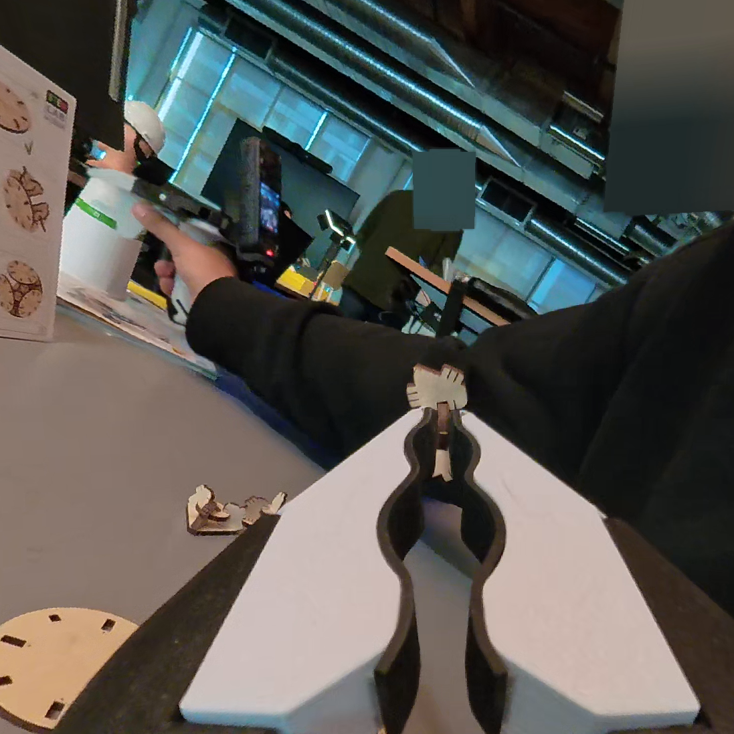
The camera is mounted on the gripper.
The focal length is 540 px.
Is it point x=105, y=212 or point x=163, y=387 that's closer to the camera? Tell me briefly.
Closer: point x=163, y=387
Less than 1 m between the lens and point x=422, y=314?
No
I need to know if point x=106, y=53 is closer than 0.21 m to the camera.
No
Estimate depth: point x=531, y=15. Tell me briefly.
About 4.171 m from the camera.
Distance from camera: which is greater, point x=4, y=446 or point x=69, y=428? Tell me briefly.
point x=69, y=428
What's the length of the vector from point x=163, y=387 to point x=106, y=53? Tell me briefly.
About 0.255 m apart.
